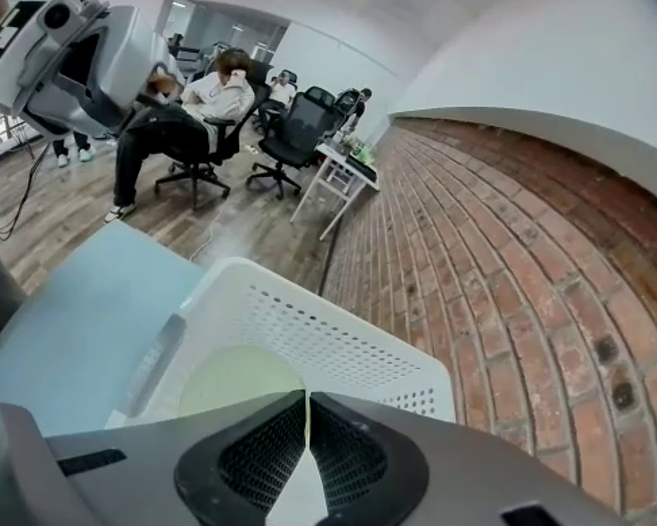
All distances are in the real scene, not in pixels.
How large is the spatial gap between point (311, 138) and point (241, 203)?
39.47 inches

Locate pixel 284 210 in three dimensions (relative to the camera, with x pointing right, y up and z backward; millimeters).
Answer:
(-442, 547, -2072)

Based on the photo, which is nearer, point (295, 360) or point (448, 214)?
point (295, 360)

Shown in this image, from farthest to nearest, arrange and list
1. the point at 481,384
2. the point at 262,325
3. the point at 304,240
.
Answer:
the point at 304,240 > the point at 481,384 > the point at 262,325

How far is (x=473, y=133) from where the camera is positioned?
76.5cm

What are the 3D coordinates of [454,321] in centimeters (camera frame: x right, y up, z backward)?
(29.2, -12.5, -42.5)

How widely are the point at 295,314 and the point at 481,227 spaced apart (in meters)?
0.552

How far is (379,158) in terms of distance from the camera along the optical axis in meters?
2.418

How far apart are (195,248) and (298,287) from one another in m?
1.327

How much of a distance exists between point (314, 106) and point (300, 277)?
6.029 ft

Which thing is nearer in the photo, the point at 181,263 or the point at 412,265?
the point at 181,263

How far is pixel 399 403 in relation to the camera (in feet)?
0.930

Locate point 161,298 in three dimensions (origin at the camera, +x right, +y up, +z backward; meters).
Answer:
(-0.299, -0.055, -0.297)

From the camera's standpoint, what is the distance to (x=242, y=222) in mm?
1628

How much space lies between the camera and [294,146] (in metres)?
2.029

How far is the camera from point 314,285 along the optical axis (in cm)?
158.8

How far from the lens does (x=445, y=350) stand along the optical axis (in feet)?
1.310

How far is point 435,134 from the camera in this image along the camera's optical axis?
117.2 cm

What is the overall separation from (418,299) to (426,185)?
24.80 inches

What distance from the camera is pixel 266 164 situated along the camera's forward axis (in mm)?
2612

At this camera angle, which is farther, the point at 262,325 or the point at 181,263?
the point at 181,263

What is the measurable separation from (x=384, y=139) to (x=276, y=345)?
11.294 feet

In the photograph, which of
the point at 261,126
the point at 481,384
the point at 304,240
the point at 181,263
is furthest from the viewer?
the point at 261,126
